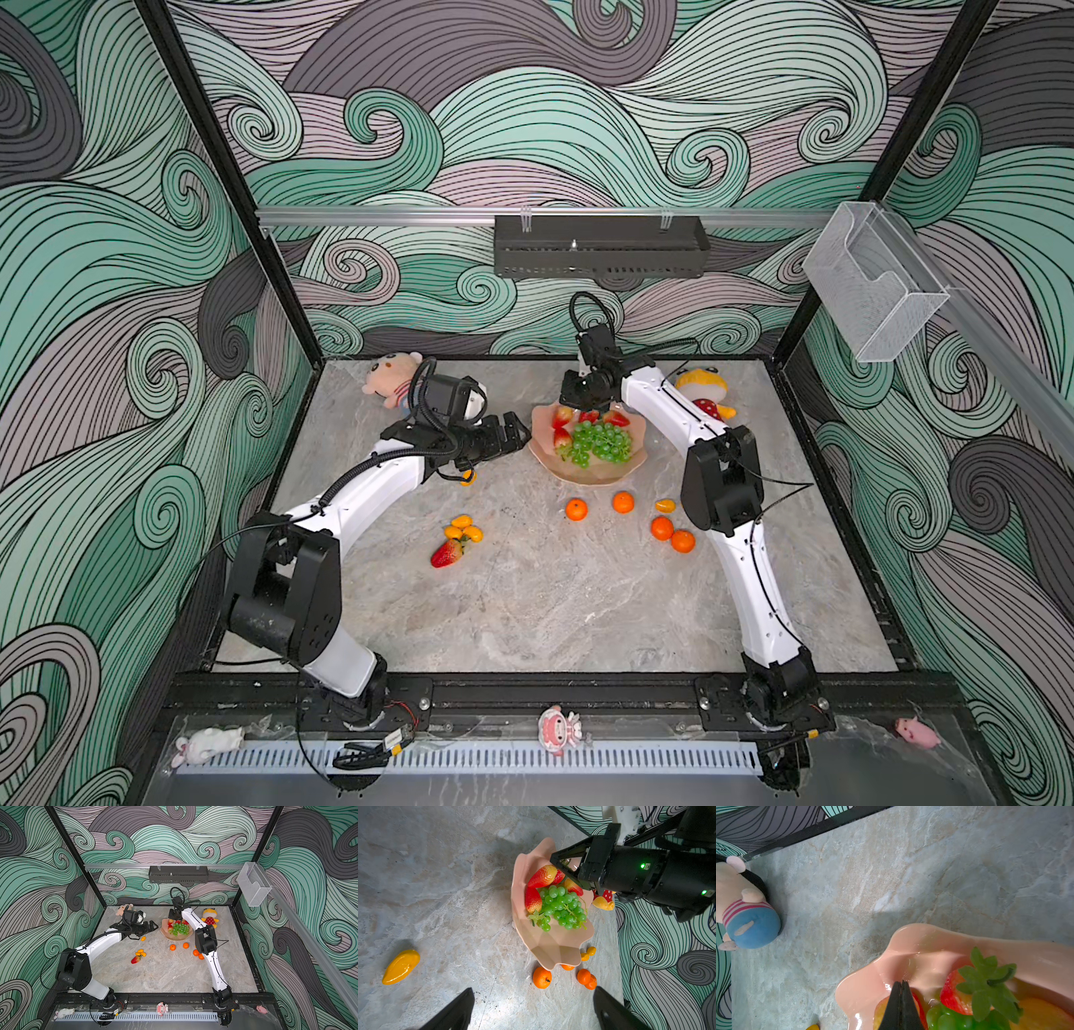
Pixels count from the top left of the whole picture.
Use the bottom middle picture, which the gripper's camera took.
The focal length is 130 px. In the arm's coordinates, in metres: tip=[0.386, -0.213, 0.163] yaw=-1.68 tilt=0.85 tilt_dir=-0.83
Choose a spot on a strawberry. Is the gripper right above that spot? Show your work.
Strawberry: at (542, 876)
Spot straight below the gripper: (479, 963)
Gap right in the image ≈ 0.090 m
Gap up in the image ≈ 0.149 m
Image right, in the arm's axes = (cos(yaw), sin(yaw)) = (cos(-1.68), sin(-1.68)) = (-0.109, -0.994)
Image up, in the arm's axes = (-sin(yaw), cos(yaw)) = (0.994, -0.109)
Move = gap right × image right + gap up × image up = 0.090 × (-0.109, -0.994) + 0.149 × (0.994, -0.109) = (0.138, -0.106) m
New position = tip + move = (0.386, -0.213) + (0.138, -0.106) = (0.524, -0.319) m
Distance to move = √(0.138² + (-0.106)²) = 0.174 m
Lined up (within 0.02 m)? 0.174 ≥ 0.02, so no
